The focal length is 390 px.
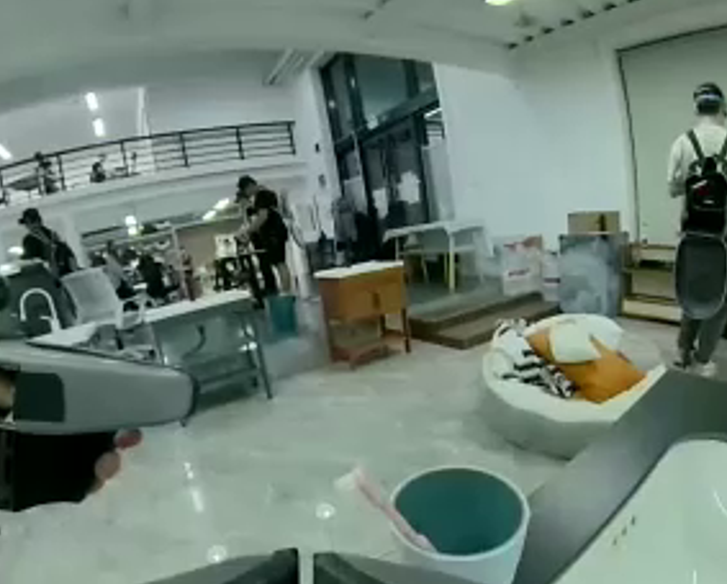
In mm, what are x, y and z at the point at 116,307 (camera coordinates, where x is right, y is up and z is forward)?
(-1989, -67, 2791)

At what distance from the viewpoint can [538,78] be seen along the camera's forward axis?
13.669 feet

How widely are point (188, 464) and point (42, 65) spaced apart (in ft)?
9.386

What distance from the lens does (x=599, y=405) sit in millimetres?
1562

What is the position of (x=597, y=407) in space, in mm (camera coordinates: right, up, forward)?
(1032, -464, 1547)

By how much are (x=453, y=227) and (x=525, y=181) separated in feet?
3.753

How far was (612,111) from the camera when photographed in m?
3.623

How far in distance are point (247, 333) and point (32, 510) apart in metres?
1.881

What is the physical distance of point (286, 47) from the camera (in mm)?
3042

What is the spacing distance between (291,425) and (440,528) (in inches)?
85.12

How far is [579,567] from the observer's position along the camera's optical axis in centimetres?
28.0

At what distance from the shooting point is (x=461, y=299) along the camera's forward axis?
409.0 cm

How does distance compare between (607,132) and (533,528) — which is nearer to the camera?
(533,528)

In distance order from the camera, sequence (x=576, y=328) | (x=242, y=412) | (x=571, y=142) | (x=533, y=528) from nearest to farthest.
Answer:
1. (x=533, y=528)
2. (x=576, y=328)
3. (x=242, y=412)
4. (x=571, y=142)

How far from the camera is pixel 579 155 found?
402.3cm

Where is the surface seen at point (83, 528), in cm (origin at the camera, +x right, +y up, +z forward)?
(-128.7, -106.0, 129.8)

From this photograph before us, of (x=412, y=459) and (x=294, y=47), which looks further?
(x=294, y=47)

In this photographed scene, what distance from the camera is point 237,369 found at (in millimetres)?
2824

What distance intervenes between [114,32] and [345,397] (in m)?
3.029

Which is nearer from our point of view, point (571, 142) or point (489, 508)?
point (489, 508)

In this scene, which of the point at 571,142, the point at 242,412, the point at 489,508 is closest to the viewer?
the point at 489,508

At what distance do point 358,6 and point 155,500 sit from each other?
384.0cm

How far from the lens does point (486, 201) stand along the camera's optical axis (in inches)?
201.36
